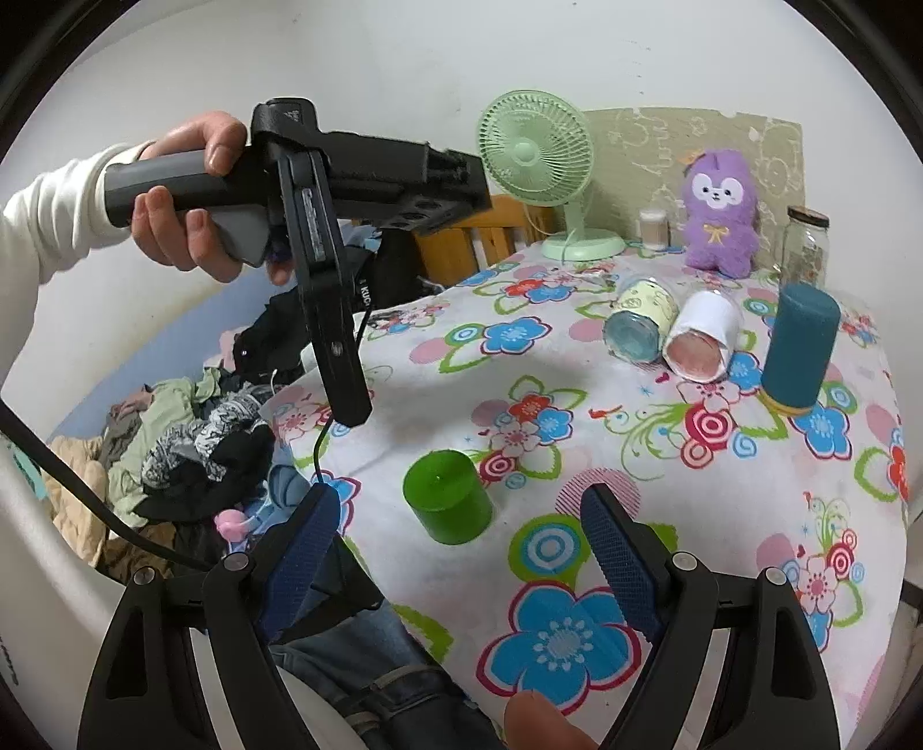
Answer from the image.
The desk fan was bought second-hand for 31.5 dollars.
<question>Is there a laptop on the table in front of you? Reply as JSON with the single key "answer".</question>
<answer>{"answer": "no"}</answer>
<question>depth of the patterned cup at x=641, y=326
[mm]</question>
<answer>297 mm</answer>
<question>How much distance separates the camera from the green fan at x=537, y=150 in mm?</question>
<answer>456 mm</answer>
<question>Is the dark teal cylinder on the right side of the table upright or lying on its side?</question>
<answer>Upright</answer>
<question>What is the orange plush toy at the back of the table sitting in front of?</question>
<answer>The plush toy is purple; it's before a patterned panel</answer>
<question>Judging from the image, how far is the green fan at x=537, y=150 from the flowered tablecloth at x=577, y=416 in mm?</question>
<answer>435 mm</answer>
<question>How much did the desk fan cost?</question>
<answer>The desk fan cost 31.5 dollars.</answer>
